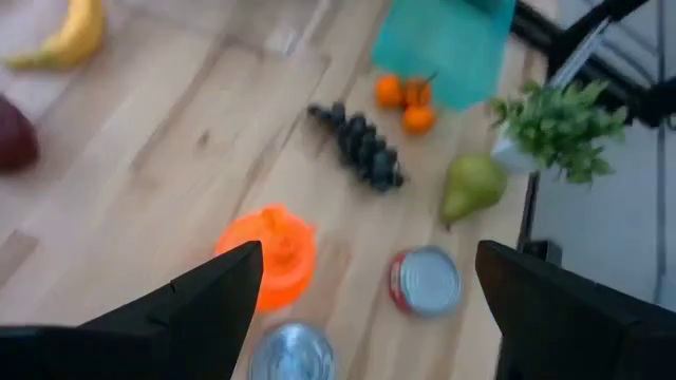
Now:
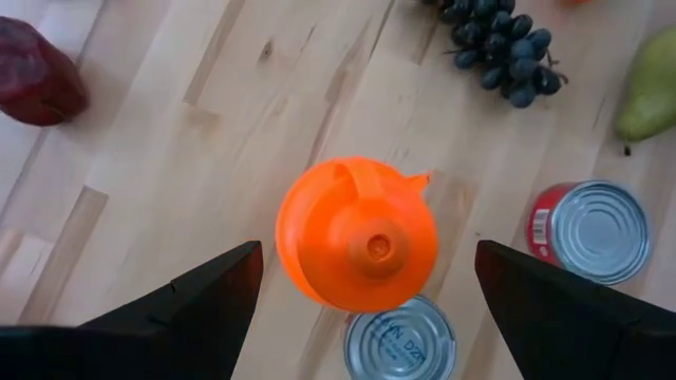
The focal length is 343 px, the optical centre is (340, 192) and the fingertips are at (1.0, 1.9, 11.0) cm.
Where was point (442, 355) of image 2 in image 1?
[324, 373]
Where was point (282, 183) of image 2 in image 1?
[207, 237]
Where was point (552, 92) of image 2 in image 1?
[400, 185]
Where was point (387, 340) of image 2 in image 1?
[282, 364]
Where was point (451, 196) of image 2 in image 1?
[334, 255]
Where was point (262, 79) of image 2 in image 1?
[198, 158]
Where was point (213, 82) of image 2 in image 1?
[157, 156]
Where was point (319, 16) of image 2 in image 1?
[246, 121]
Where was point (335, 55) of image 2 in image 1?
[255, 148]
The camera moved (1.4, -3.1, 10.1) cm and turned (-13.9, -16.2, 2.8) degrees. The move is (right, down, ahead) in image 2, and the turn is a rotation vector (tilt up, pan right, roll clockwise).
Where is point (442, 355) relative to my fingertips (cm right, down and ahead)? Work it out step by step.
Same point in image 1: (324, 373)
Lens distortion: small
Without the rotation = (324, 373) rotated by (13.9, 16.2, -2.8) degrees = (426, 278)
Parallax in y = 278 − 355 = -77 px
Pixels from centre = 278 − 192 = 86 px
Depth = (focal length × move down − pixels from centre × move ahead) ÷ parallax = (343 × (-3.1) − 86 × 10.1) ÷ (-77) = (-1063.3 − 868.6) ÷ (-77) = -1931.9 ÷ (-77) = 25.1 cm
Right of the camera = (x − centre x) × depth ÷ focal length = (442 − 340) × 25.1 ÷ 343 = 7.5 cm
Down from the camera = (y − centre y) × depth ÷ focal length = (355 − 192) × 25.1 ÷ 343 = 11.9 cm
Offset = (right, down, depth) − fingertips = (7.5, 11.9, 25.1) − (1.0, 1.9, 11.0) = (6.5, 10.0, 14.1) cm
Between the fingers? no
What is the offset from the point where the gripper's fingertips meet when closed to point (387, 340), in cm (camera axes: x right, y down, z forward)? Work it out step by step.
Same point in image 1: (282, 364)
Lens distortion: small
Without the rotation = (282, 364) rotated by (13.9, 16.2, -2.8) degrees = (387, 269)
Parallax in y = 269 − 340 = -71 px
Pixels from centre = 269 − 192 = 77 px
Depth = (focal length × move down − pixels from centre × move ahead) ÷ parallax = (343 × (-3.1) − 77 × 10.1) ÷ (-71) = (-1063.3 − 777.7) ÷ (-71) = -1841 ÷ (-71) = 25.9 cm
Right of the camera = (x − centre x) × depth ÷ focal length = (387 − 340) × 25.9 ÷ 343 = 3.5 cm
Down from the camera = (y − centre y) × depth ÷ focal length = (340 − 192) × 25.9 ÷ 343 = 11.2 cm
Offset = (right, down, depth) − fingertips = (3.5, 11.2, 25.9) − (1.0, 1.9, 11.0) = (2.5, 9.3, 14.9) cm
Between the fingers? no
